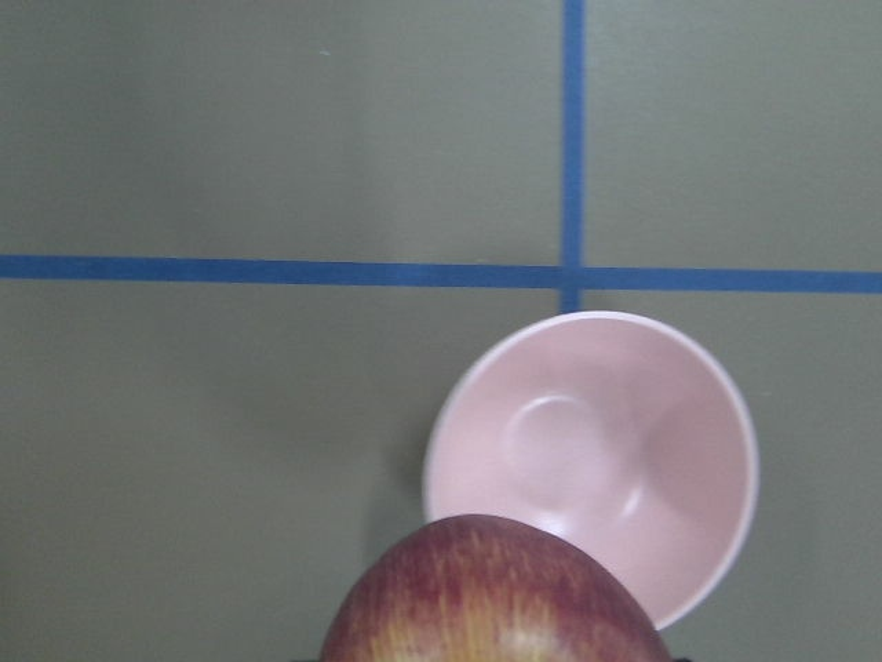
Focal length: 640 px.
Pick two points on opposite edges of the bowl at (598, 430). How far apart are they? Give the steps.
Actual span: about 12.1 cm
Edge pixels: (461, 381), (751, 518)
Span in pixels = sqrt((751 - 461)^2 + (518 - 381)^2) = 321 px
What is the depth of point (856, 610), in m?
0.293
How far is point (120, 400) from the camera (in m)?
0.272
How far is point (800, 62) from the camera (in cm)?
29.0
